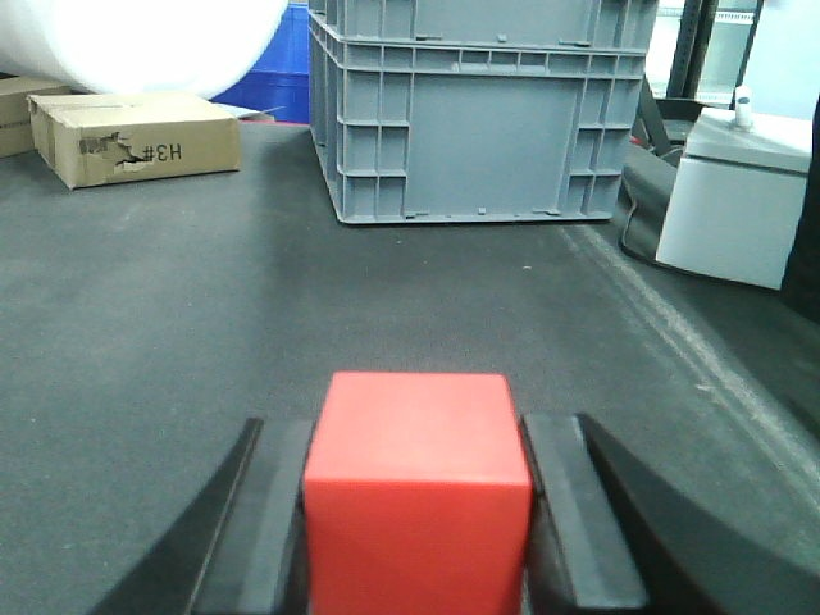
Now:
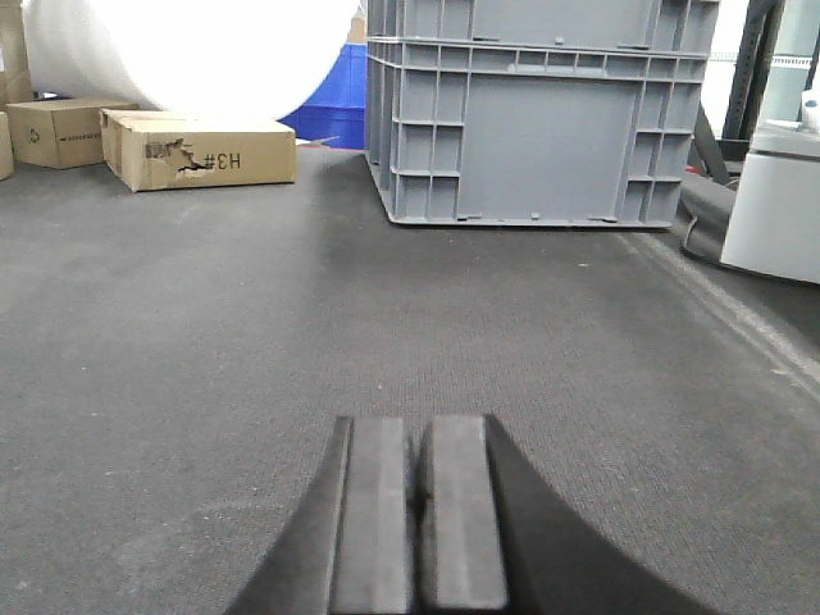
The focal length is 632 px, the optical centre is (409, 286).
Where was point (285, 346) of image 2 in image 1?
[236, 382]
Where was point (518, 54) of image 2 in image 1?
[461, 53]
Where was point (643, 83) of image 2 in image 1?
[585, 81]
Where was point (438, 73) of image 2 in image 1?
[382, 74]
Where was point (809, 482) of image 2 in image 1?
[721, 511]
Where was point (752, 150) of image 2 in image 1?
[686, 154]
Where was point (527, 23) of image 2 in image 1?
[470, 22]
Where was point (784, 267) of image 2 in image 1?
[713, 266]
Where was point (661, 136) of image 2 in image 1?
[602, 131]
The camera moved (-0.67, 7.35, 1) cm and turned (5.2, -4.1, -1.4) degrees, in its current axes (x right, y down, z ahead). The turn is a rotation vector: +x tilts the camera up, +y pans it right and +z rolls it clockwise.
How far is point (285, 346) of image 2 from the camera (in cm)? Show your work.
Match in image 1: (236, 382)
Lens distortion: small
Without the rotation = (236, 382) rotated by (-5.2, 4.1, 1.4) degrees = (278, 436)
Parallax in y = 436 - 346 = 90 px
Pixels from centre = 436 - 286 = 150 px
Depth = (focal length × move down - pixels from centre × move ahead) / parallax = (632 × 7.35 - 150 × 1) / 90 = (4645.2 - 150) / 90 = 4495.2 / 90 = 49.9 cm
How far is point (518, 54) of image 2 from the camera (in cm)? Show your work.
Match in image 1: (461, 53)
Lens distortion: small
Without the rotation = (461, 53) rotated by (-5.2, 4.1, 1.4) degrees = (510, 116)
Parallax in y = 116 - 54 = 62 px
Pixels from centre = 116 - 286 = -170 px
Depth = (focal length × move down - pixels from centre × move ahead) / parallax = (632 × 7.35 - (-170) × 1) / 62 = (4645.2 - (-170)) / 62 = 4815.2 / 62 = 77.7 cm
